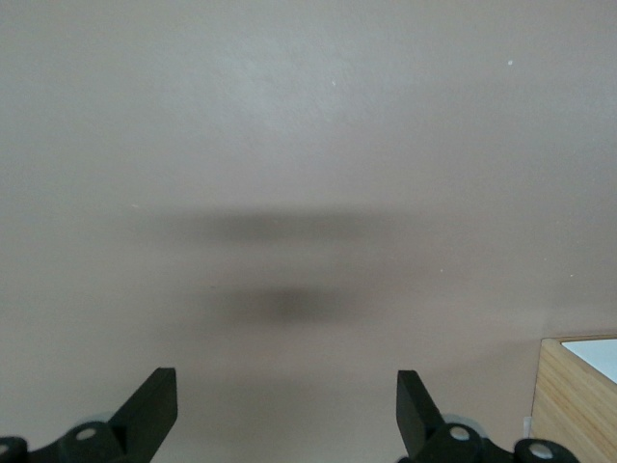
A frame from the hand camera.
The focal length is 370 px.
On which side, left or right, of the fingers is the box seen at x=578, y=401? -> right
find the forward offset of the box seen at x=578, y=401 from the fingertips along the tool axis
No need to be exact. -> 20 centimeters
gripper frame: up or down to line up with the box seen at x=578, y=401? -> down
